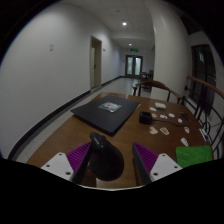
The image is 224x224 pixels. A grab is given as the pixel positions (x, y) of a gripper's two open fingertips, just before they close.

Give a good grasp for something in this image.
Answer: [[137, 117], [153, 122]]

